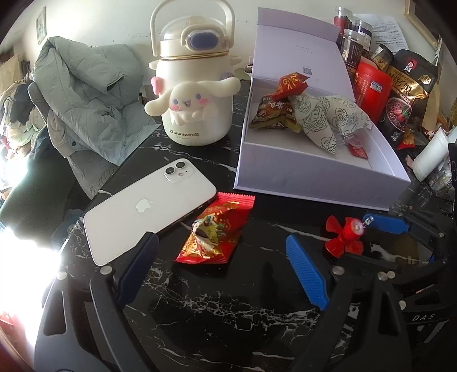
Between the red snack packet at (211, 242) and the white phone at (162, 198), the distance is 7.5 cm.
